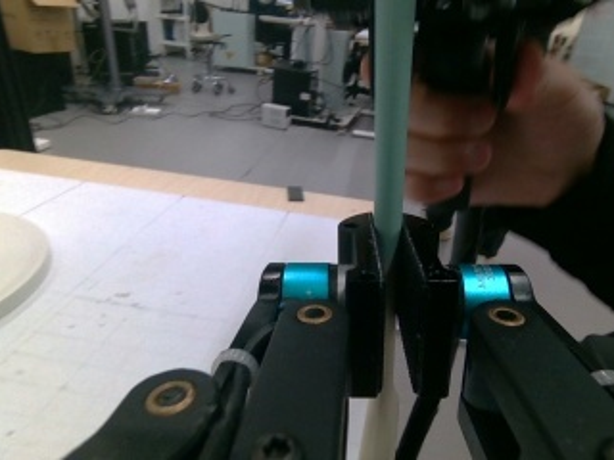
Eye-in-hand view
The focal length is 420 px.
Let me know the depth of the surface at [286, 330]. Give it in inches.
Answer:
2.7
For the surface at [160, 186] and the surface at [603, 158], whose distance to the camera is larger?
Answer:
surface at [160, 186]
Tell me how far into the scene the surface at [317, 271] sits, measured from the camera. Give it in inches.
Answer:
3.6
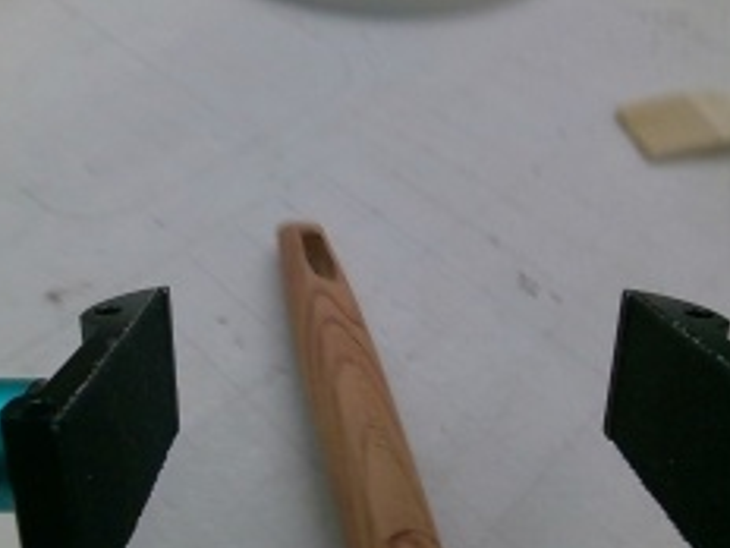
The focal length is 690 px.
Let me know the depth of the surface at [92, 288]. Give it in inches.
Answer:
8.1
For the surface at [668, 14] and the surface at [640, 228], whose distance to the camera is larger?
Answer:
surface at [668, 14]
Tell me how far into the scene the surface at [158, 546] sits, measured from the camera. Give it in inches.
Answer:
6.2
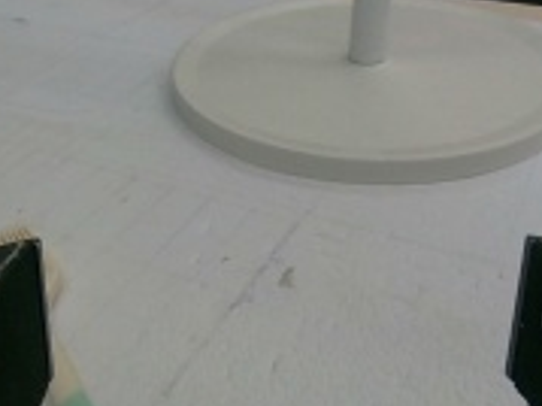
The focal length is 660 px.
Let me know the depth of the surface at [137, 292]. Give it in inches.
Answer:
9.0
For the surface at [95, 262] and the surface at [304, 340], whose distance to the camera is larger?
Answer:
surface at [95, 262]
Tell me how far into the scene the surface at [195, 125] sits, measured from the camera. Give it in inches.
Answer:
12.6
